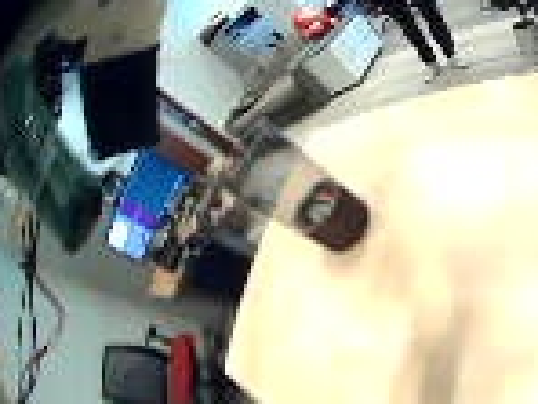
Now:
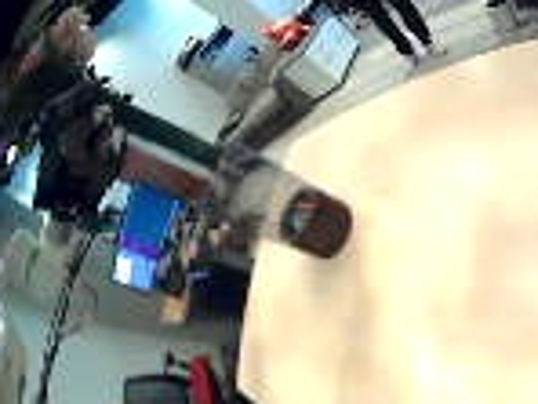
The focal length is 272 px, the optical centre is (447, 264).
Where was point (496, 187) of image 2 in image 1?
[513, 206]
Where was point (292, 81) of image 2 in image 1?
[312, 73]
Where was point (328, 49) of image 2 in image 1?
[352, 45]
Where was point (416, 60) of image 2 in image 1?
[437, 69]
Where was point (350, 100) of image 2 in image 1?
[371, 99]
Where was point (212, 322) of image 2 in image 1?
[201, 300]
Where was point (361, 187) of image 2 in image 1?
[379, 188]
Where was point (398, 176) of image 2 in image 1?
[417, 182]
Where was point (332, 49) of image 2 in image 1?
[355, 46]
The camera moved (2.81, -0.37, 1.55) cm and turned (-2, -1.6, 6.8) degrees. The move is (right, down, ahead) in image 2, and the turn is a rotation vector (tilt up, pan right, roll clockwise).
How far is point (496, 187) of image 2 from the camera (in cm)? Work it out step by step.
Same point in image 1: (513, 206)
Lens distortion: small
With the camera's turn undone = (513, 206) rotated by (2, 1.6, -6.8) degrees = (514, 188)
Shift in x = 514 - 496 = 18 px
Pixels from centre = 514 - 447 = 67 px
Depth = (focal length * move right - pixels from centre * move ahead) / shift = (272 * 2.81 - 67 * 1.55) / 18 = (764.32 - 103.85) / 18 = 660.47 / 18 = 36.7 cm
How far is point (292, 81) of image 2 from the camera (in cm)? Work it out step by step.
Same point in image 1: (312, 73)
Lens distortion: too large to triangulate
Depth ≈ 220.8 cm
